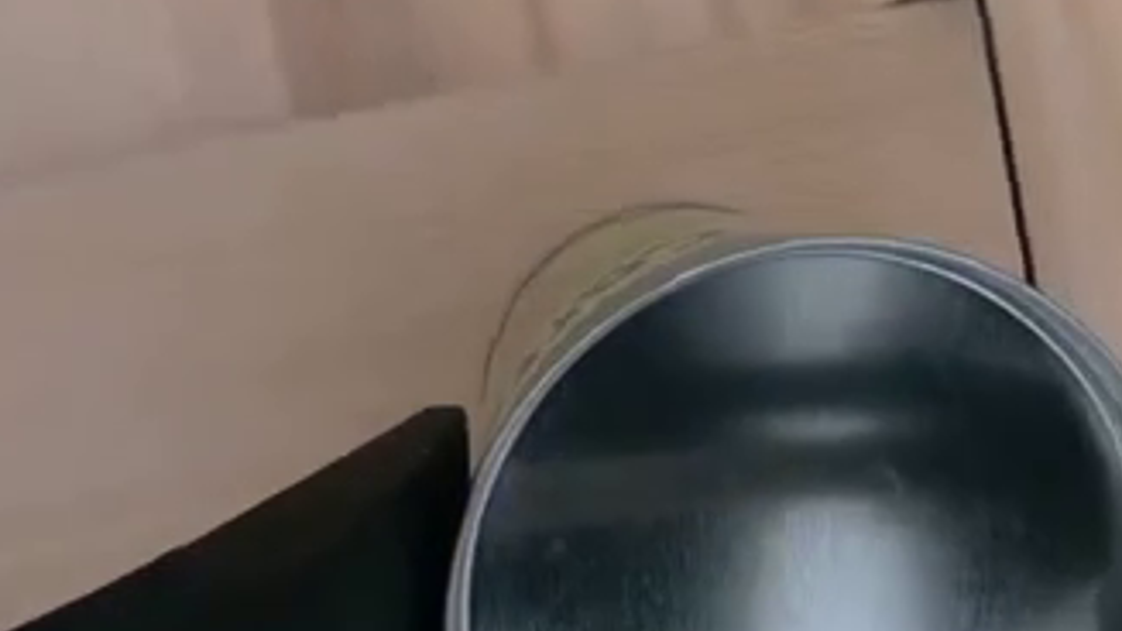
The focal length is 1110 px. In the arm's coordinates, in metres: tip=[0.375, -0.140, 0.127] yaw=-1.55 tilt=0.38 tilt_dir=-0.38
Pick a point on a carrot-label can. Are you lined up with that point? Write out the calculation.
Carrot-label can: at (801, 594)
Going straight down, the gripper lands at: (830, 447)
Gap right in the picture ≈ -0.004 m
Gap up in the picture ≈ -0.013 m
Picture right, in the arm's axes = (cos(yaw), sin(yaw)) = (cos(-1.55), sin(-1.55)) = (0.021, -1.000)
Picture up, in the arm's axes = (-sin(yaw), cos(yaw)) = (1.000, 0.021)
Move = gap right * picture right + gap up * picture up = -0.004 * (0.021, -1.000) + (-0.013) * (1.000, 0.021) = (-0.013, 0.004) m
Goal = tip + move = (0.375, -0.140) + (-0.013, 0.004) = (0.362, -0.136) m
Length of the move = sqrt((-0.013)^2 + 0.004^2) = 0.014 m
Lined up (within 0.02 m)? 0.014 < 0.02, so yes
